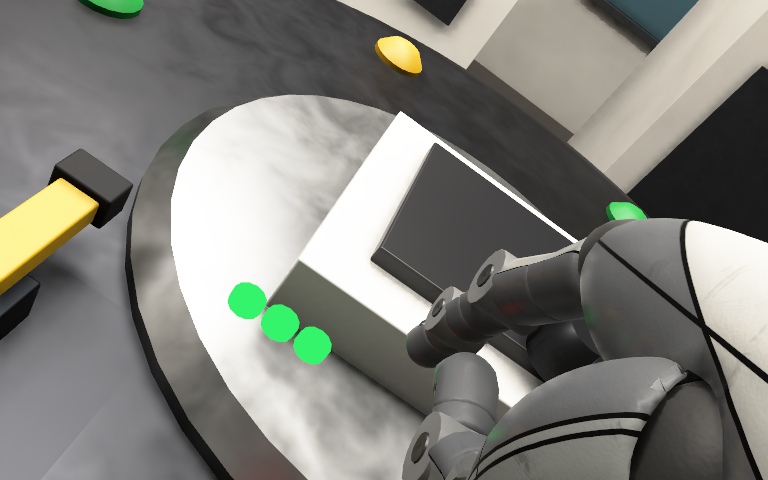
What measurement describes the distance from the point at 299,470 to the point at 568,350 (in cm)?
18.7

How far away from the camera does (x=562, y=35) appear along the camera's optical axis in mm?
3278

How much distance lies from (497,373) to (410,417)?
0.07m

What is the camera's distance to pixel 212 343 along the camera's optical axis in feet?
1.40

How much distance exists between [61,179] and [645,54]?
3.23 metres

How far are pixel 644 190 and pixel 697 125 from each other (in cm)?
20.9

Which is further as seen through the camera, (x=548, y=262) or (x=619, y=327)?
(x=548, y=262)

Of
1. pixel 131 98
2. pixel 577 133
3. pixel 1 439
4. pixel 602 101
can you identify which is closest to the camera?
pixel 1 439

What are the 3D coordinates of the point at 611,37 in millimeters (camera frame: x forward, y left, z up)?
(3224, -1045, 930)

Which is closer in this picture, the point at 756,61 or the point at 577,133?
the point at 756,61

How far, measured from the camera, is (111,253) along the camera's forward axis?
470mm

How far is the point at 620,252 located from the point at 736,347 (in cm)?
3.9

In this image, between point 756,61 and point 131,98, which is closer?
point 131,98

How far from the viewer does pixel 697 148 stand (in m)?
1.76

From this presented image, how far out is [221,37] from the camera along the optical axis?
73.0 cm

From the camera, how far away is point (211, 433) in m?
0.40

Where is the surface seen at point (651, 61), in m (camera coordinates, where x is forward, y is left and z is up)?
(2.137, -0.815, 0.544)

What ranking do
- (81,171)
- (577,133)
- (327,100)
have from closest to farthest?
(81,171), (327,100), (577,133)

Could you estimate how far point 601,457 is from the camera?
0.08m

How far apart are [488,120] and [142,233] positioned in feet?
1.97

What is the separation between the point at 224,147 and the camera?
55.8 centimetres

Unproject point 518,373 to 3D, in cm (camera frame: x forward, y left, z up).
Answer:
(48.4, -9.3, -9.2)

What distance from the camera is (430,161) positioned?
1.923 feet
